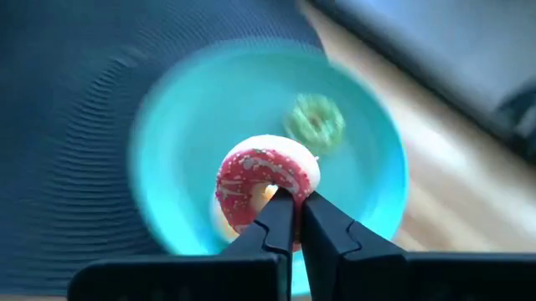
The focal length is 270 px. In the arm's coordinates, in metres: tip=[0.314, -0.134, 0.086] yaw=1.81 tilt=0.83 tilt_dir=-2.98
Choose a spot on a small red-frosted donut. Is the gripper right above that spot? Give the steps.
Small red-frosted donut: pixel (267, 177)
Going straight down, the gripper lands at: (299, 197)
Offset right in the image ≈ -0.014 m
Offset up in the image ≈ 0.002 m
Image right, in the arm's axes = (cos(yaw), sin(yaw)) = (cos(1.81), sin(1.81)) = (-0.237, 0.972)
Image up, in the arm's axes = (-sin(yaw), cos(yaw)) = (-0.972, -0.237)
Move = offset right × image right + offset up × image up = -0.014 × (-0.237, 0.972) + 0.002 × (-0.972, -0.237) = (0.001, -0.014) m
Target = tip + move = (0.314, -0.134) + (0.001, -0.014) = (0.315, -0.148) m
Length of the move = √(0.001² + (-0.014)²) = 0.014 m
Lined up (within 0.02 m)? 0.014 < 0.02, so yes
